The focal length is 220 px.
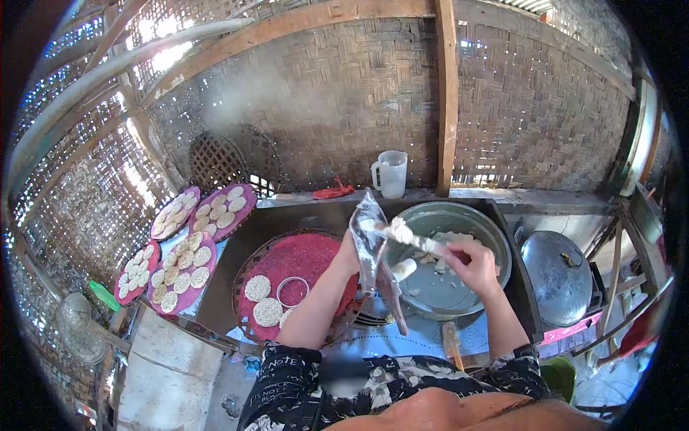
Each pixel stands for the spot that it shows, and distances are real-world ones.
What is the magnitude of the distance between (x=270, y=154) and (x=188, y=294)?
0.648m

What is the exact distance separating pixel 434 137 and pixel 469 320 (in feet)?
2.159

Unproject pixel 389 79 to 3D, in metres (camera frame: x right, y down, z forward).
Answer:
(0.146, -0.450, 0.613)

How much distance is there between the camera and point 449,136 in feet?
2.110

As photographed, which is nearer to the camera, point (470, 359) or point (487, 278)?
point (487, 278)

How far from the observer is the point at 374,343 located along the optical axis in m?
0.589

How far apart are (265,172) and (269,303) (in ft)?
2.121

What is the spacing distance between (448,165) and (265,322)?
2.523ft

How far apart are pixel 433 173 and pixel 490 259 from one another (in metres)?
0.608

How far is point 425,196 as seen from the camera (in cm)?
88.6

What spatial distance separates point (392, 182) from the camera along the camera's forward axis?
0.836 metres

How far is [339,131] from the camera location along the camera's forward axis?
0.788 meters

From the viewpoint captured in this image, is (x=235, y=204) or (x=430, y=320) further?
(x=235, y=204)

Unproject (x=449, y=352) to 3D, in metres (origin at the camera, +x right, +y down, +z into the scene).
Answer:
(0.310, 0.400, 0.506)

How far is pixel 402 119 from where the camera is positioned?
2.358ft

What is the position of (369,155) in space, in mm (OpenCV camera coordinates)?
(99, -243, 853)

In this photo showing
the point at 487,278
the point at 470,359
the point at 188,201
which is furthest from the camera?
the point at 188,201

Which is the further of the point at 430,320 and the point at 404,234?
the point at 430,320

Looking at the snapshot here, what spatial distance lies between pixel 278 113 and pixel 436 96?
58.4 cm

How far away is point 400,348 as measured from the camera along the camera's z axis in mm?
563

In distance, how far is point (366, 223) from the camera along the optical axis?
0.383m

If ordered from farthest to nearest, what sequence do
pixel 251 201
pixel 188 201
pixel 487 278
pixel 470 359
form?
pixel 188 201, pixel 251 201, pixel 470 359, pixel 487 278

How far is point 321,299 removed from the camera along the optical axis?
0.364 metres
